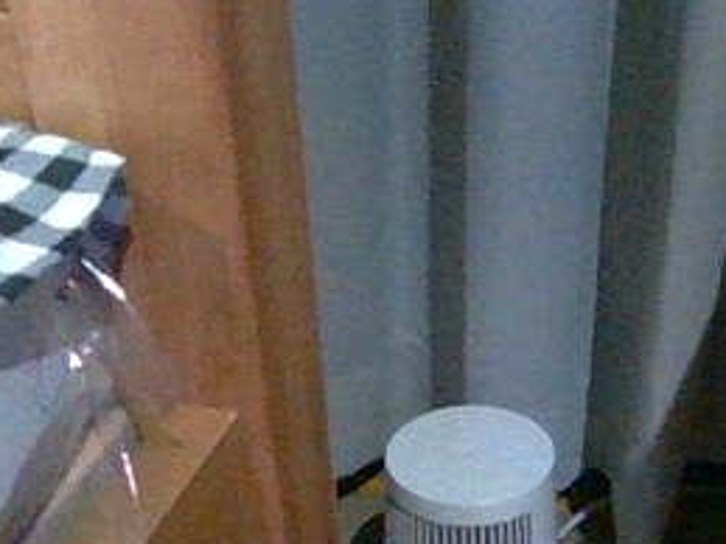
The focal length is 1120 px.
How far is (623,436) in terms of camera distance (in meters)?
0.85

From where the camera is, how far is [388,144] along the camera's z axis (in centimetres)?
77.7

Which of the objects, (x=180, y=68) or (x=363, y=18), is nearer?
(x=180, y=68)

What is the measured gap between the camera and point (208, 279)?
1.125 ft

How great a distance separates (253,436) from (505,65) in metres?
0.40

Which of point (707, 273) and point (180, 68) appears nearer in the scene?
point (180, 68)

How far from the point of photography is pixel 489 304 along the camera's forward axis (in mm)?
788

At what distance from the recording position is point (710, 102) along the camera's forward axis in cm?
70.0

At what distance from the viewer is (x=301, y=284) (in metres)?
0.41

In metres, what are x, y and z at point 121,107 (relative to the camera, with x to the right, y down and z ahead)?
(-0.064, -0.043, 0.324)

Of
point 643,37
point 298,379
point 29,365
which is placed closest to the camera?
point 29,365

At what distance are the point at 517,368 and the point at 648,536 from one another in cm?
20.5

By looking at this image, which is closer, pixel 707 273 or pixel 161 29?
pixel 161 29

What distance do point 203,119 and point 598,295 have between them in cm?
58.2

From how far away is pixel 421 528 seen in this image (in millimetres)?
723

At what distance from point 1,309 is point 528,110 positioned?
0.50 m

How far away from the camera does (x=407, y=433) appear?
78.4cm

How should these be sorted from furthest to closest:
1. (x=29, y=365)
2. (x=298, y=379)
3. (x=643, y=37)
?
(x=643, y=37) → (x=298, y=379) → (x=29, y=365)

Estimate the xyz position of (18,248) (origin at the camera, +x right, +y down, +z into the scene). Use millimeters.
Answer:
(-79, -5, 278)

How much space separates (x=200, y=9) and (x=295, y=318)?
12.8cm

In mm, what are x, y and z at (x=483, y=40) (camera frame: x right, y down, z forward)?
(76, -143, 710)

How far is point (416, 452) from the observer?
2.491 ft

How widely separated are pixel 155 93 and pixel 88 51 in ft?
0.07
